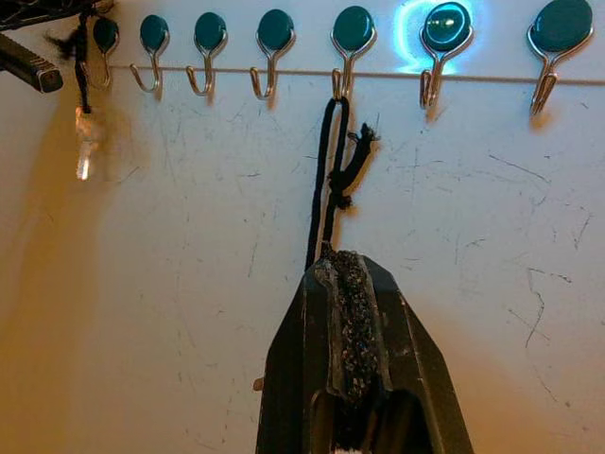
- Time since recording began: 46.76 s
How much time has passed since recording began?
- 46.76 s have passed since recording began.
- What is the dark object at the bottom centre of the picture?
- The gripper's jaws
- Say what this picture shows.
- A dark gripper is near a black cord loop hanging from one of a row of metal hooks with round teal tops on a pale surface.
- Taking point column 430, row 212 as the closer one, how much farther is point column 227, row 44?
- approx. 0.039 metres
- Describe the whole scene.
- A row of metal hooks with round teal tops runs along the top of a pale, scuffed surface. A black knotted cord hangs from one hook near the middle, with a dark gripper just below it, and another dark cord with a pale, shiny piece at its end hangs at the left. A blue-white glow surrounds one of the teal tops on the right.
- Compare the pale tag seen at column 85, row 150 with point column 458, row 308: which one is closer to the camera?
- point column 458, row 308
